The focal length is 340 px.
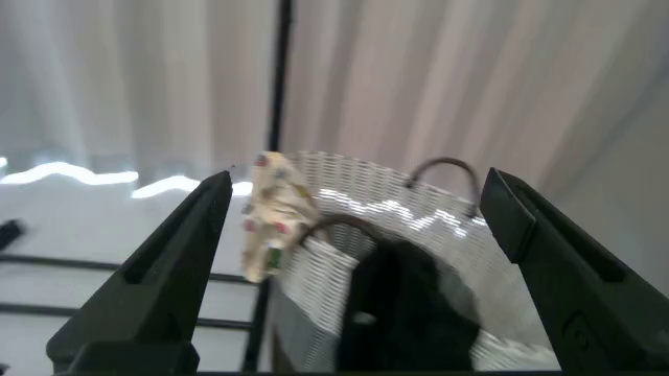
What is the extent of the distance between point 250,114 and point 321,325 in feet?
2.668

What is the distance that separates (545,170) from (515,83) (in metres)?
0.353

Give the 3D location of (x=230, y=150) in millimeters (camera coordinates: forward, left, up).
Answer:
(1184, 355, 131)

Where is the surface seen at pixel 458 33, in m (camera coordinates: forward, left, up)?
(0.960, -0.362, 0.442)

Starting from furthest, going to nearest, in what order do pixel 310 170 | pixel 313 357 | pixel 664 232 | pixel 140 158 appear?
pixel 140 158
pixel 664 232
pixel 310 170
pixel 313 357

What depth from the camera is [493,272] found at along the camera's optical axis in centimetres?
56.6

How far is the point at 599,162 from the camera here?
1.067 meters

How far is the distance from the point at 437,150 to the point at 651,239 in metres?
0.612

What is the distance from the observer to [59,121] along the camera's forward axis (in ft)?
3.677

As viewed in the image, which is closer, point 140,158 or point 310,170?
point 310,170

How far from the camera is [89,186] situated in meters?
1.098

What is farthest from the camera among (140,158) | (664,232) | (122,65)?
(140,158)

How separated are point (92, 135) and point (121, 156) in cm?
10.8

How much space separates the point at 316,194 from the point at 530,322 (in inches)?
17.63

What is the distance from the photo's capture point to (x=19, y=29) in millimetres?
956

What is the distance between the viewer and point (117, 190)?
3.646ft

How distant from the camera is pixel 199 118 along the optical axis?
1.107m

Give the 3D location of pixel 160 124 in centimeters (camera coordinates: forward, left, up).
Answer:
(112.1, 57.2, 21.2)

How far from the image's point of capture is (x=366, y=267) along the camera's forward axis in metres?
0.378

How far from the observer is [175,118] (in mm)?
1127

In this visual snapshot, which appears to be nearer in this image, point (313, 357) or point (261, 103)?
point (313, 357)

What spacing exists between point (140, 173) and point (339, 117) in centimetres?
70.7

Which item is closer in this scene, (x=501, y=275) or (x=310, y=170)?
(x=501, y=275)
